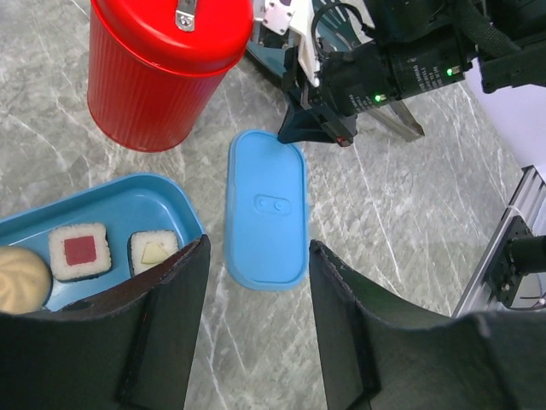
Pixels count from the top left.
Tell me how much farther the gripper must advance to line up with the beige ball. A rough figure will do.

27 mm

From the camera, how far is the red lid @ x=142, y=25? A rough figure will do.

197 mm

which way to nudge the arm for the red lid, left or right

left

The beige ball is on the left or the right of the end effector?

left

